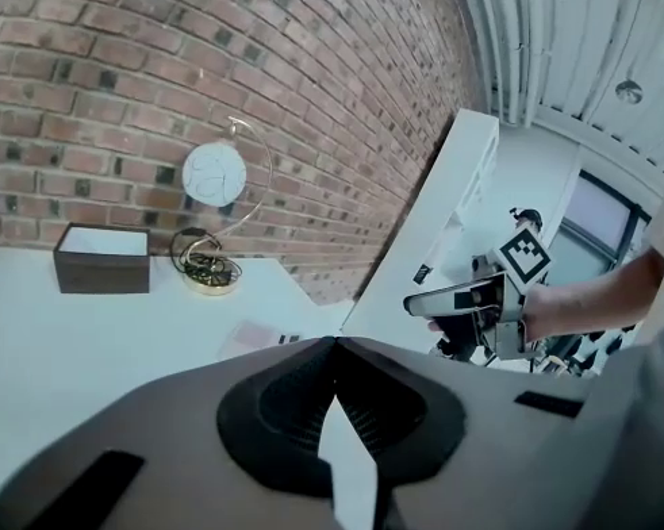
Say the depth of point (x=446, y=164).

107.0 centimetres.

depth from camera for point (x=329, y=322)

60.0 centimetres.

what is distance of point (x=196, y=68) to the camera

27.0 centimetres.

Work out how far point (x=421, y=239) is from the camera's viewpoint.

121.6 centimetres.

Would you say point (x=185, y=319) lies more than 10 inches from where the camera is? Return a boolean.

True

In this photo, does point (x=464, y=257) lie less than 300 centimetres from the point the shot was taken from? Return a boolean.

True

